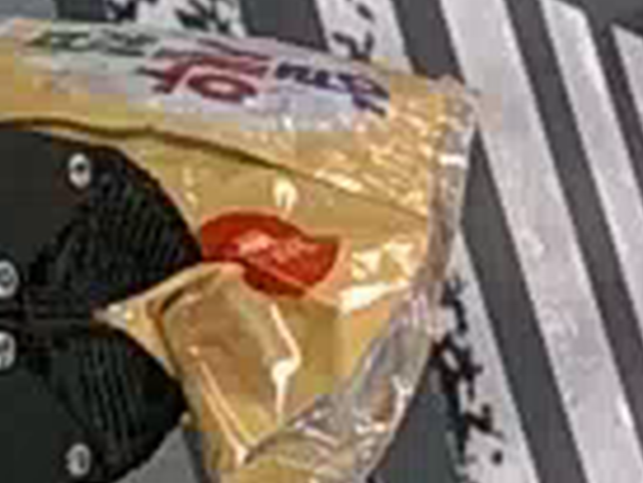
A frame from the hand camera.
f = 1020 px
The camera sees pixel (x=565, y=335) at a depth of 3.2 m.
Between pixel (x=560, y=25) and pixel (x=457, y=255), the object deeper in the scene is pixel (x=560, y=25).
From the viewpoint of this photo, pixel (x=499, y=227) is 3.1 m away.
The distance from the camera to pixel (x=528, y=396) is 2.9 m.
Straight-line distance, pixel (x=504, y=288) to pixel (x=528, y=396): 0.3 m.
